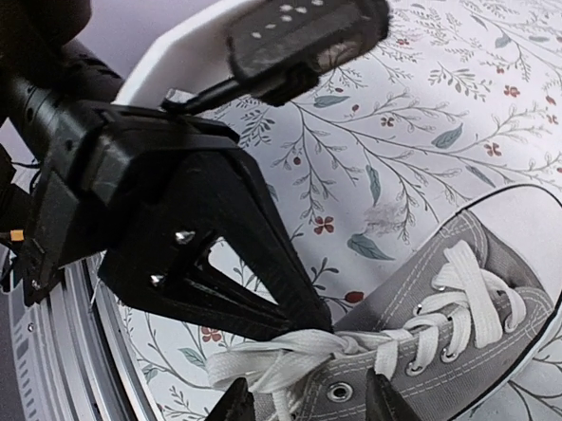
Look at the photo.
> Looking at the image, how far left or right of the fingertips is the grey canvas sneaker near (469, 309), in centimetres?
Close to 6.6 cm to the right.
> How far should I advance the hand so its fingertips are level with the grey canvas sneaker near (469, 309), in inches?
I'd say 1.1 in.
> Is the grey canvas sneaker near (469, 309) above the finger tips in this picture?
Yes.
